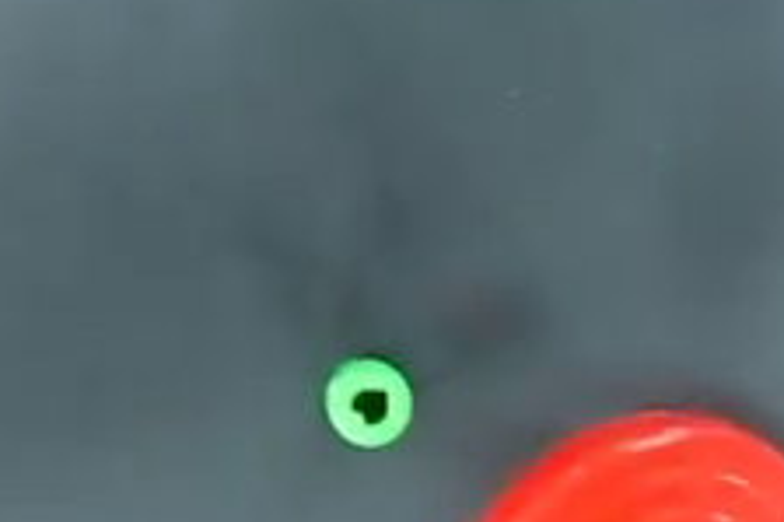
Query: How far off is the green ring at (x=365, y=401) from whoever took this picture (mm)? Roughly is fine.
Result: About 216 mm from the camera.
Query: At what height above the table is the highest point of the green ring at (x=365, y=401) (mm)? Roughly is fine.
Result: It reaches 52 mm.
